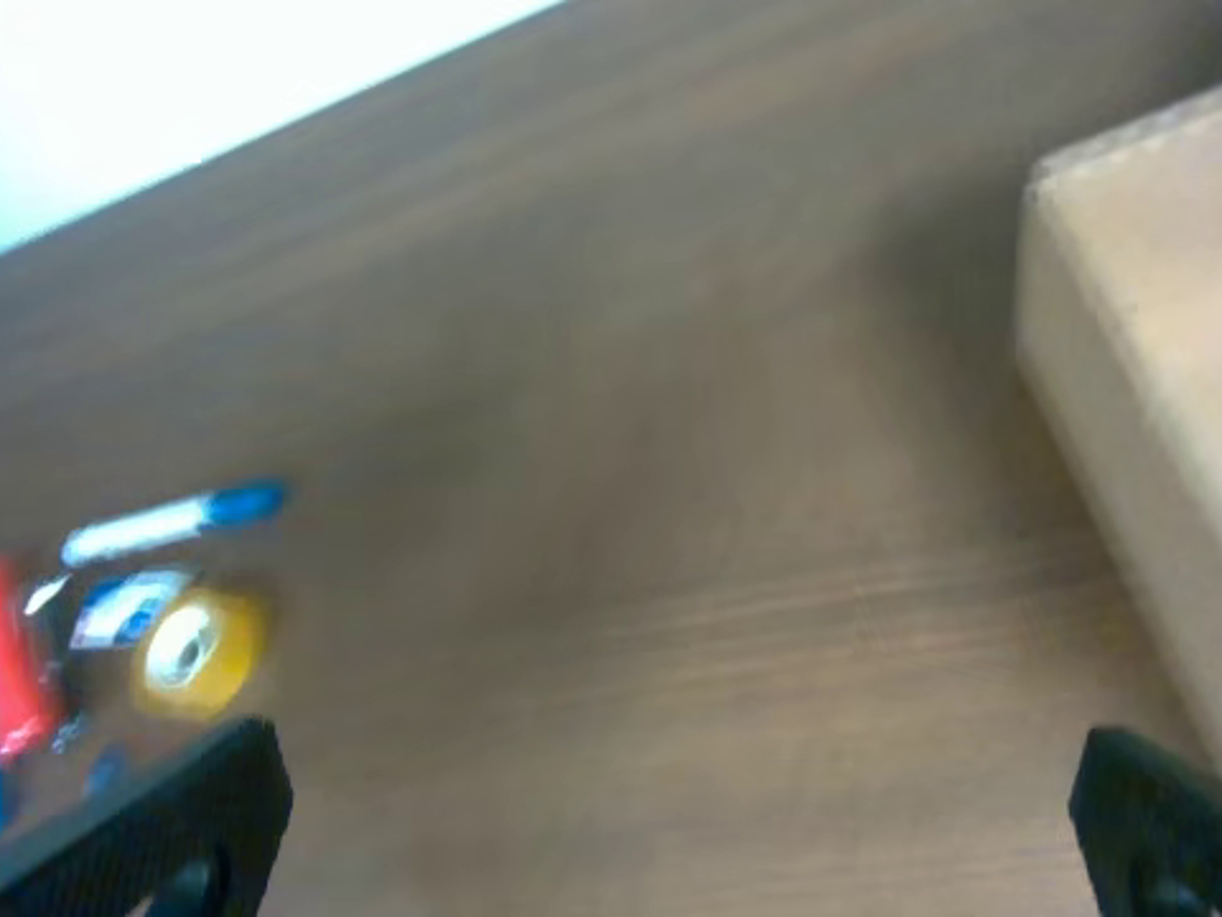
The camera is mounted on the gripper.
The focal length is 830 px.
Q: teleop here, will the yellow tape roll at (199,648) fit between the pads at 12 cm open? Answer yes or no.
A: yes
